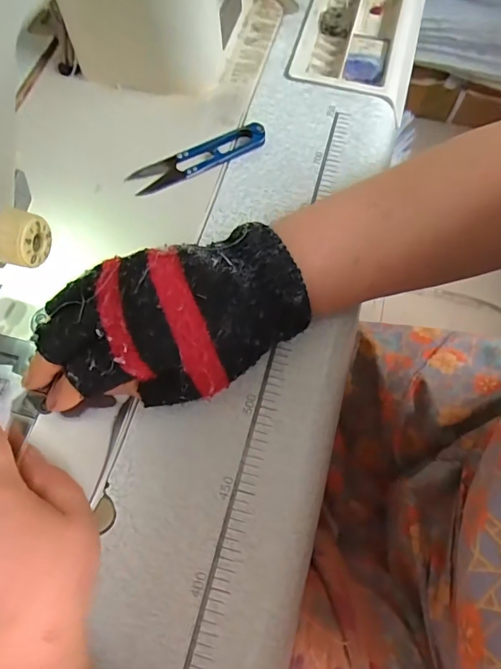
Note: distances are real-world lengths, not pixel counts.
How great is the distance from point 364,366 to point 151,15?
1.070 feet

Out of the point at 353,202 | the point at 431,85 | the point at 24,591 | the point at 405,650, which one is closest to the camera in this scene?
the point at 24,591

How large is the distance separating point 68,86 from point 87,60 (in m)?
0.032

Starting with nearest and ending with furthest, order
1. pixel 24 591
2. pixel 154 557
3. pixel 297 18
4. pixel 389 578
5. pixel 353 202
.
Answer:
pixel 24 591 < pixel 154 557 < pixel 353 202 < pixel 389 578 < pixel 297 18

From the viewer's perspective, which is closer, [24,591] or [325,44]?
[24,591]

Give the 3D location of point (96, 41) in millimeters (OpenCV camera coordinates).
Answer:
(-114, -215, 353)

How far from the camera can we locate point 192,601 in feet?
0.723

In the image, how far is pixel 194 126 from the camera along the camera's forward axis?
1.249 feet

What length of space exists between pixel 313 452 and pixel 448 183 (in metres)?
0.182

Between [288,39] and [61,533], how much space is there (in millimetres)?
420

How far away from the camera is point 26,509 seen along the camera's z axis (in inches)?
7.71

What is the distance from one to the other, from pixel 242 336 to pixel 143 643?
15.9 cm

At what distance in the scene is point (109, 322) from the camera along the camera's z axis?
0.738 ft

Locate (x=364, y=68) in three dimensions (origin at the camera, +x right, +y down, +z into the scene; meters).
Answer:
(0.097, -0.224, 0.404)

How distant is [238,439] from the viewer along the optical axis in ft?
0.842

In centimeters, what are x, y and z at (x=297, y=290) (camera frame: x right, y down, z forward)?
(2.5, -2.3, 24.4)

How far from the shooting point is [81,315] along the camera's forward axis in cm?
23.0

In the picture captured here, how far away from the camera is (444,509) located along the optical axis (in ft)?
1.207

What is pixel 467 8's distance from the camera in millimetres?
1106

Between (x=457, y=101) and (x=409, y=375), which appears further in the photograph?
(x=457, y=101)

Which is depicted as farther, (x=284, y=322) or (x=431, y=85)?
(x=431, y=85)

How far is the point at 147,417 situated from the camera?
263 millimetres

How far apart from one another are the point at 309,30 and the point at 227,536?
0.420 m
